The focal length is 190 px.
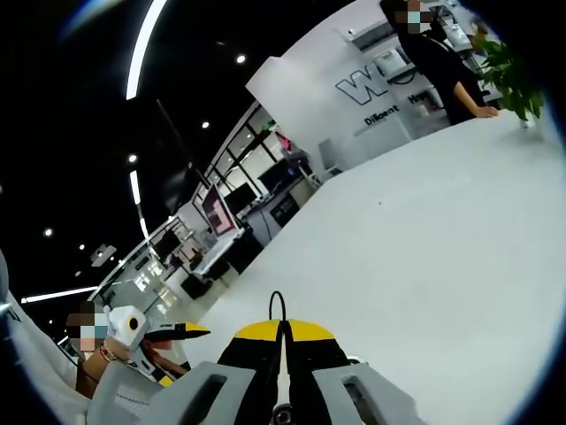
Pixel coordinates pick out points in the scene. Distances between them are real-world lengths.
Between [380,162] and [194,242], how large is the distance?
182.55 inches

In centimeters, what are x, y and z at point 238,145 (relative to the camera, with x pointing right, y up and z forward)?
(-109.1, 194.2, 399.8)

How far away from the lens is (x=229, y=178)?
4.625 metres

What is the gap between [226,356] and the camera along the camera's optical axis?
0.061m

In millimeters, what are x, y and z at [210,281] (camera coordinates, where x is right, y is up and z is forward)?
(-1534, -1094, 3573)

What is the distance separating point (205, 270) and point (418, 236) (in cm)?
67.3

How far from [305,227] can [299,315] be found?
16.20 inches

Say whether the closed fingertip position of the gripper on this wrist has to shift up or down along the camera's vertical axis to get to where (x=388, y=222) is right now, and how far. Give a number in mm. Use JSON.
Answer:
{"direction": "up", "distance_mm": 74}

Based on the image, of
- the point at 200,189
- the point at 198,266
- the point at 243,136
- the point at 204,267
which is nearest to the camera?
the point at 204,267

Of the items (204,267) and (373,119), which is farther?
(373,119)

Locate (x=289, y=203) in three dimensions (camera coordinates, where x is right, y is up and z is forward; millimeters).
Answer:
(63, 329, 2438)

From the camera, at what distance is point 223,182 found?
4.711 meters

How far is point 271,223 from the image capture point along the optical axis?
7.464ft

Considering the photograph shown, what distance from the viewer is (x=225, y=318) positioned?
1.478 feet

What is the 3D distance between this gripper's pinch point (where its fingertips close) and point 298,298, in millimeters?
240

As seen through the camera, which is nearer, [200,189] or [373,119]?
[373,119]

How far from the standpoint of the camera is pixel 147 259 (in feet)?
13.727

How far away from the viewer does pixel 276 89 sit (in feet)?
7.013

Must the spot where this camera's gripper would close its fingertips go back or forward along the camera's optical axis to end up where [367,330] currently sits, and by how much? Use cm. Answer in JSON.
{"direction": "forward", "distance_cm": 7.2}

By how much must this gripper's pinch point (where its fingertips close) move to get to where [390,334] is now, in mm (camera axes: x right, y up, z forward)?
(121, -64, 45)

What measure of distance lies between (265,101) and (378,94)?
63.15 inches

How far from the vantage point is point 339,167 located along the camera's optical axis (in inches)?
82.47

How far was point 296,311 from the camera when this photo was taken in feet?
1.051

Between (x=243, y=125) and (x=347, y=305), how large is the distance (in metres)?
4.089

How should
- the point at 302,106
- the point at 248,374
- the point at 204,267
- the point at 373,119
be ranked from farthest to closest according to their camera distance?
the point at 302,106 → the point at 373,119 → the point at 204,267 → the point at 248,374

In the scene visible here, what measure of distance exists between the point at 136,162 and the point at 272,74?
2612mm

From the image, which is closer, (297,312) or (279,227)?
(297,312)
